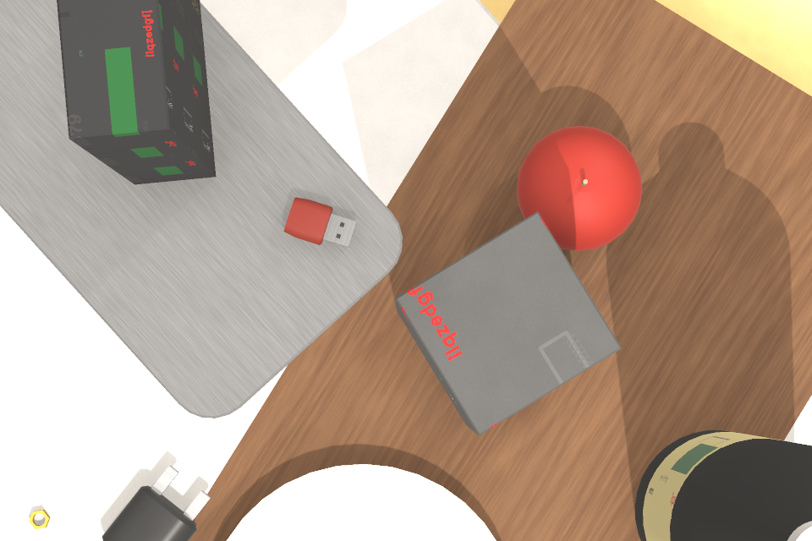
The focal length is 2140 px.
Prompt: Need depth of the point at (665, 144) from the camera. Give it in centimetres. No need to be exact.
Response: 117 cm

Prompt: Distance, the point at (778, 434) to the USB stick located at (318, 223), in centimetres? No need to be exact.
Response: 35 cm

Prompt: what is distance of the USB stick located at (318, 223) to the camera
Give it in centimetres. No need to be exact.
Response: 94 cm

Prompt: What's the distance to the point at (768, 435) from the camera position, in centimetres? No need to be exact.
Response: 117 cm

Prompt: Is the nut located at (35, 524) farther from the camera than the box located at (506, 325), or is it the other way around?
Response: The nut

Prompt: Checking: how far is the point at (768, 435) from the box located at (506, 325), in centimetres? No need to be exact.
Response: 27 cm

